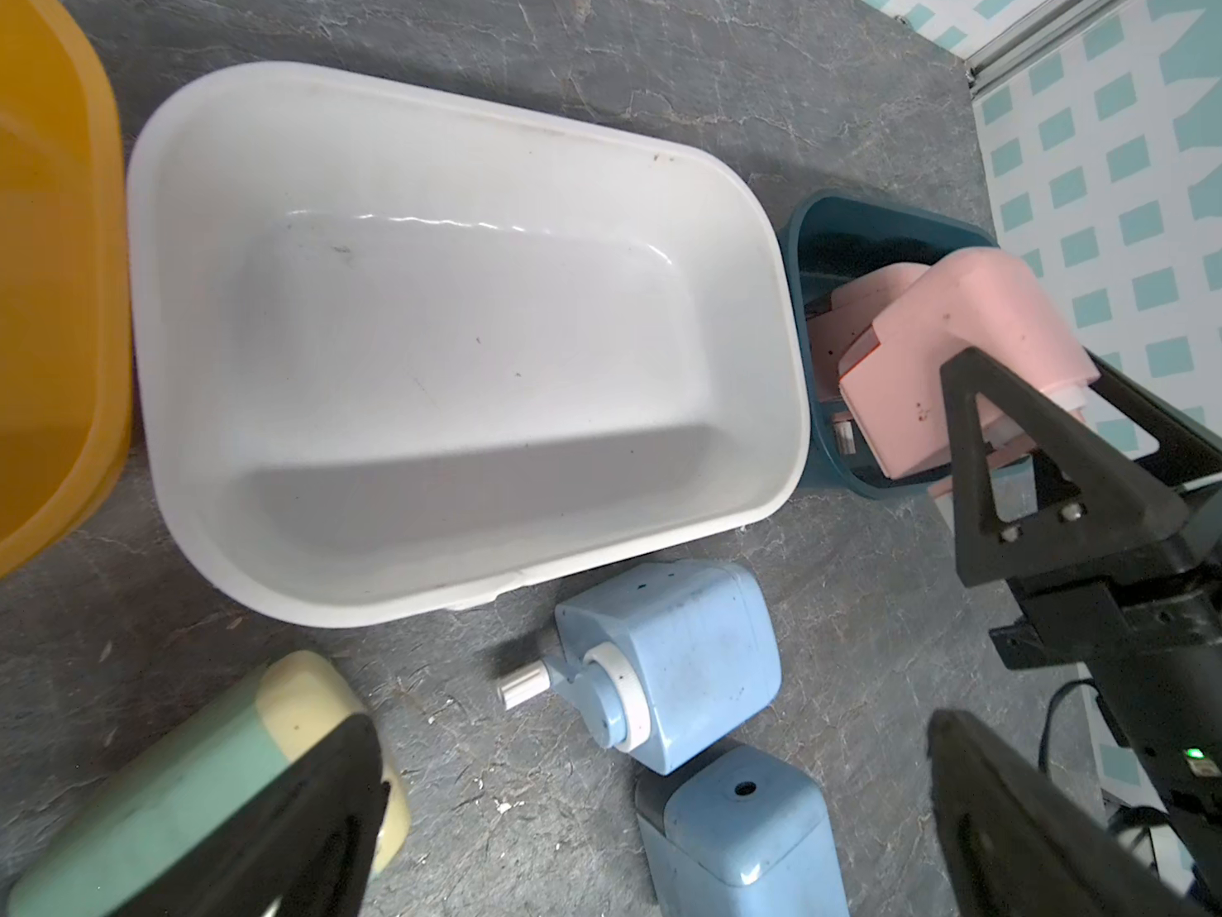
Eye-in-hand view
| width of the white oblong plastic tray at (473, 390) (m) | 0.162 |
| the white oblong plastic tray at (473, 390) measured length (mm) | 246 |
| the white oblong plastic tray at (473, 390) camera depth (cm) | 24.9 |
